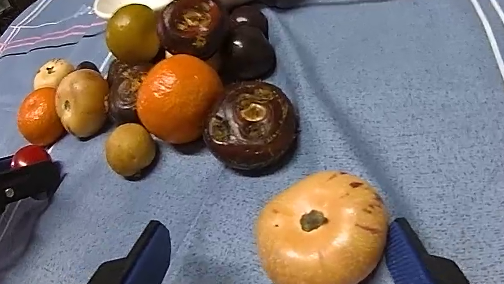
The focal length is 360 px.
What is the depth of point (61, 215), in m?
0.178
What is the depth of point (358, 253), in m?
0.102
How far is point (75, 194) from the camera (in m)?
0.187
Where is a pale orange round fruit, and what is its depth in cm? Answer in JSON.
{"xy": [322, 235], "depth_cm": 10.4}
